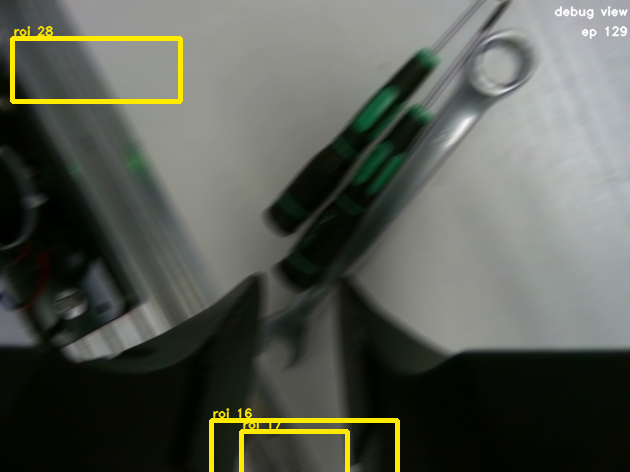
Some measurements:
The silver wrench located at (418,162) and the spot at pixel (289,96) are 0.068 m apart.
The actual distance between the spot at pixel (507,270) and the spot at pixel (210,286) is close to 0.154 m.
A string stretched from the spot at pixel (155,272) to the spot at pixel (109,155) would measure 0.074 m.
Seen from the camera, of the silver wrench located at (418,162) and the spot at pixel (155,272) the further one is the spot at pixel (155,272).
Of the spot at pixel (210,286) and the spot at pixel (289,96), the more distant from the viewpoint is the spot at pixel (210,286).
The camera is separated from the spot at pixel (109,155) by 0.227 m.
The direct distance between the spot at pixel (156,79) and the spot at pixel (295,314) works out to 0.144 m.
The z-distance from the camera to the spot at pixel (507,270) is 0.167 m.
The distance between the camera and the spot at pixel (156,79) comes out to 0.202 m.
